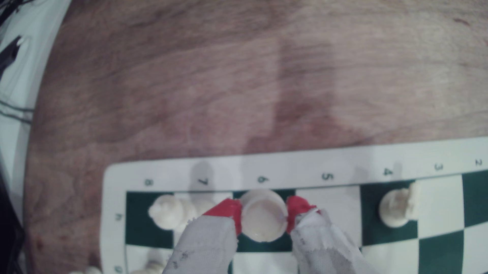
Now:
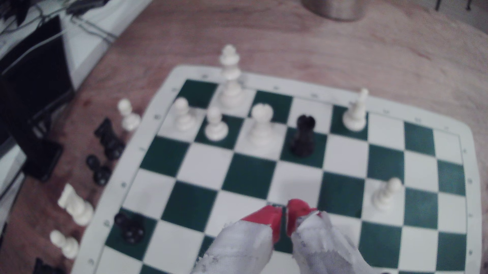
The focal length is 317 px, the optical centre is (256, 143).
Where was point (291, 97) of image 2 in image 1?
[291, 191]
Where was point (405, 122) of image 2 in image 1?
[463, 176]
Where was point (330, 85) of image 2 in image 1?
[347, 141]
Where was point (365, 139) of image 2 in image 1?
[415, 236]
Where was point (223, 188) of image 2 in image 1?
out of view
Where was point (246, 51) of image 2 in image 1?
[194, 104]
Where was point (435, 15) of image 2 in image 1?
out of view
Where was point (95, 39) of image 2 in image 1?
[15, 123]
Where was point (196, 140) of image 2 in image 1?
out of view
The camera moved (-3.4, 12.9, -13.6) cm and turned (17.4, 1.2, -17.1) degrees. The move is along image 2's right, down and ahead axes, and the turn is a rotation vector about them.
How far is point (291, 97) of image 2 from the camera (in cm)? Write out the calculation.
In image 1: (291, 191)
Lens distortion: small
Corrected for the turn = (291, 191) rotated by (-17.4, -1.2, 17.1) degrees = (255, 304)
Disparity in y = 304 - 97 = 207 px
Pixels from centre = 304 - 143 = 161 px
Depth = (focal length · move down - pixels from centre · move ahead) / disparity = (317 · 12.9 - 161 · (-13.6)) / 207 = (4089.3 - (-2189.6)) / 207 = 6278.9 / 207 = 30.3 cm
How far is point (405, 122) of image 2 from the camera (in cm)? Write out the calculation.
In image 1: (463, 176)
Lens distortion: too large to triangulate
Depth ≈ 28.2 cm
